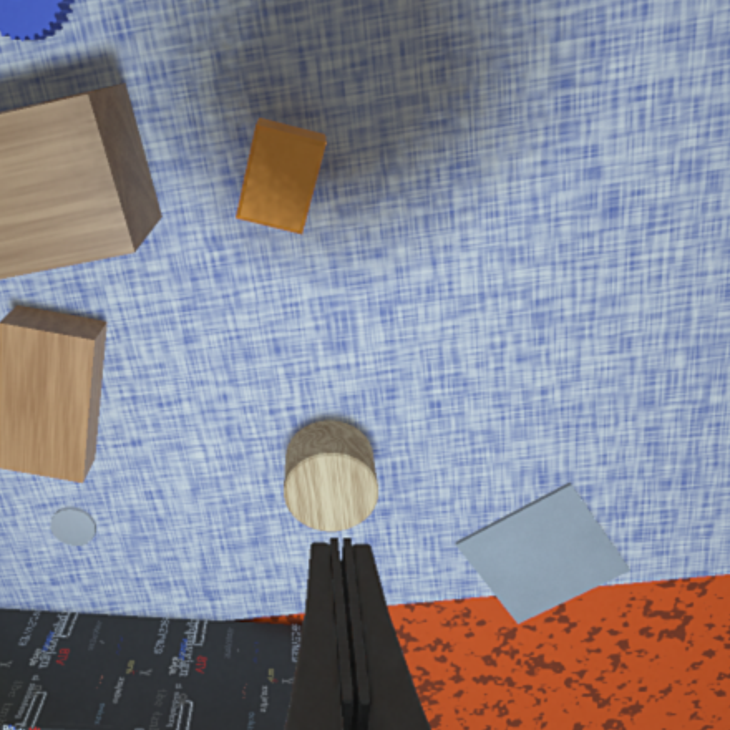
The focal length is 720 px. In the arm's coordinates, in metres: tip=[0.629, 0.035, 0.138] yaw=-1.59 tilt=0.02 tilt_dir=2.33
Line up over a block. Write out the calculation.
Block: pixel (281, 176)
Where the gripper would land: (321, 273)
Error right in the picture ≈ -0.015 m
Error up in the picture ≈ 0.040 m
Picture right, in the arm's axes = (cos(yaw), sin(yaw)) = (cos(-1.59), sin(-1.59)) = (-0.019, -1.000)
Picture up, in the arm's axes = (-sin(yaw), cos(yaw)) = (1.000, -0.019)
Move = error right * picture right + error up * picture up = -0.015 * (-0.019, -1.000) + 0.040 * (1.000, -0.019) = (0.040, 0.014) m
New position = tip + move = (0.629, 0.035) + (0.040, 0.014) = (0.669, 0.049) m
Distance to move = sqrt(0.040^2 + 0.014^2) = 0.042 m
Already lined up (within 0.02 m)? 0.042 >= 0.02, so no
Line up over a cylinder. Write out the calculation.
Cylinder: pixel (330, 476)
Where the gripper would land: (321, 273)
Error right in the picture ≈ 0.007 m
Error up in the picture ≈ -0.073 m
Picture right, in the arm's axes = (cos(yaw), sin(yaw)) = (cos(-1.59), sin(-1.59)) = (-0.019, -1.000)
Picture up, in the arm's axes = (-sin(yaw), cos(yaw)) = (1.000, -0.019)
Move = error right * picture right + error up * picture up = 0.007 * (-0.019, -1.000) + (-0.073) * (1.000, -0.019) = (-0.073, -0.006) m
New position = tip + move = (0.629, 0.035) + (-0.073, -0.006) = (0.556, 0.029) m
Distance to move = sqrt((-0.073)^2 + (-0.006)^2) = 0.073 m
Already lined up (within 0.02 m)? 0.073 >= 0.02, so no
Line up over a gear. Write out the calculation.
Gear: pixel (29, 9)
Where the gripper would land: (321, 273)
Error right in the picture ≈ -0.096 m
Error up in the picture ≈ 0.087 m
Picture right, in the arm's axes = (cos(yaw), sin(yaw)) = (cos(-1.59), sin(-1.59)) = (-0.019, -1.000)
Picture up, in the arm's axes = (-sin(yaw), cos(yaw)) = (1.000, -0.019)
Move = error right * picture right + error up * picture up = -0.096 * (-0.019, -1.000) + 0.087 * (1.000, -0.019) = (0.089, 0.094) m
New position = tip + move = (0.629, 0.035) + (0.089, 0.094) = (0.718, 0.129) m
Distance to move = sqrt(0.089^2 + 0.094^2) = 0.129 m
Already lined up (within 0.02 m)? 0.129 >= 0.02, so no
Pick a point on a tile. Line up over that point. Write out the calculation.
Tile: pixel (543, 553)
Where the gripper would land: (321, 273)
Error right in the picture ≈ 0.103 m
Error up in the picture ≈ -0.124 m
Picture right, in the arm's axes = (cos(yaw), sin(yaw)) = (cos(-1.59), sin(-1.59)) = (-0.019, -1.000)
Picture up, in the arm's axes = (-sin(yaw), cos(yaw)) = (1.000, -0.019)
Move = error right * picture right + error up * picture up = 0.103 * (-0.019, -1.000) + (-0.124) * (1.000, -0.019) = (-0.126, -0.101) m
New position = tip + move = (0.629, 0.035) + (-0.126, -0.101) = (0.503, -0.066) m
Distance to move = sqrt((-0.126)^2 + (-0.101)^2) = 0.161 m
Already lined up (within 0.02 m)? 0.161 >= 0.02, so no
